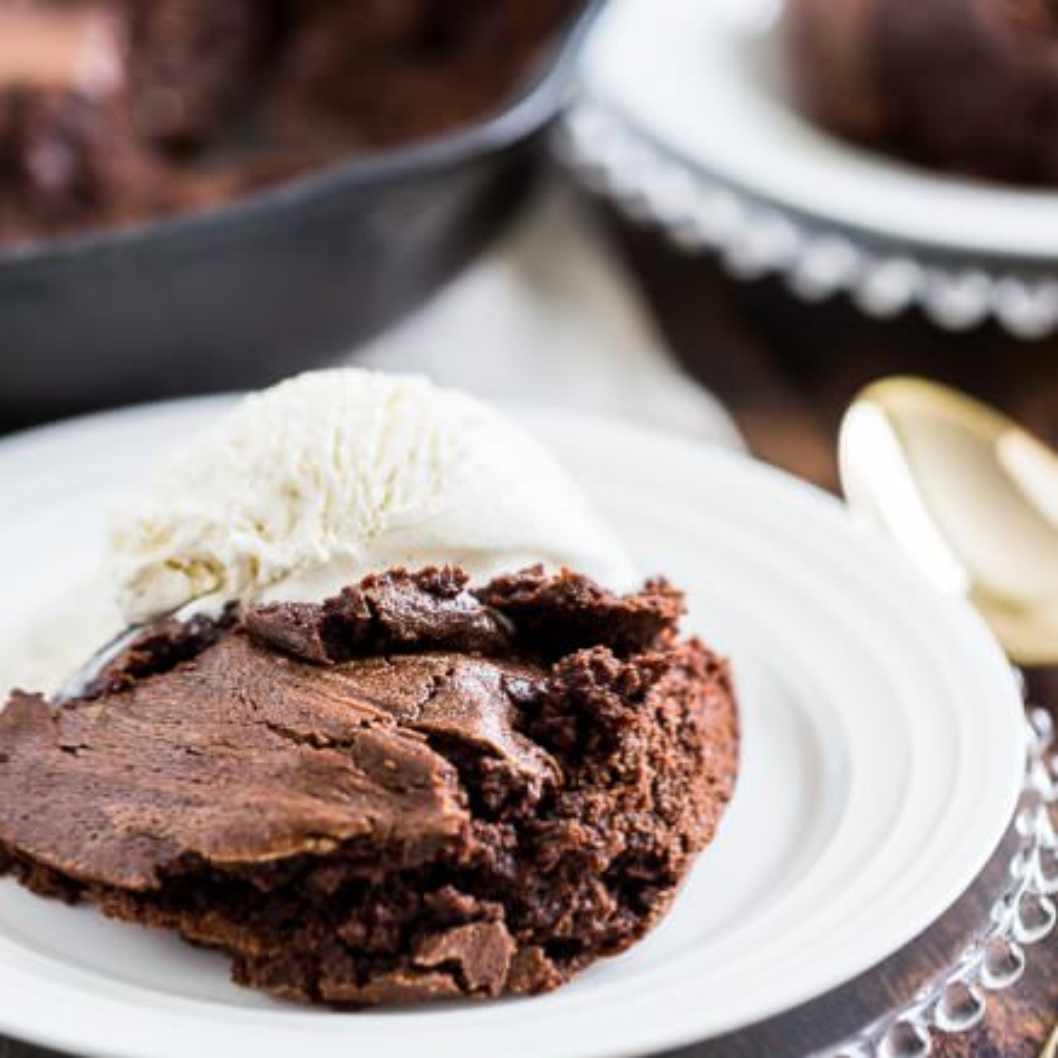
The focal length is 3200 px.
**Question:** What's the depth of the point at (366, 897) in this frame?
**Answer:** 40.2 centimeters

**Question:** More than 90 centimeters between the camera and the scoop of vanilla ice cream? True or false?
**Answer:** False

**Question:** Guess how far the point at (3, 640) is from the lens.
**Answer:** 48.0 centimeters

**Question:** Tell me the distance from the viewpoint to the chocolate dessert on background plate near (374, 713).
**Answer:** 41.3 centimeters

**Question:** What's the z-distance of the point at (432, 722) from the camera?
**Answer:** 41.1 centimeters

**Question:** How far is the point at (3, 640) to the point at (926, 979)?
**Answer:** 15.6 centimeters

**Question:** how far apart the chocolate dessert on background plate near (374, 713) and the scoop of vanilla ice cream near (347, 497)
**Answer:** 4.5 centimeters

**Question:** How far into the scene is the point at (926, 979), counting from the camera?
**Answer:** 39.7 centimeters

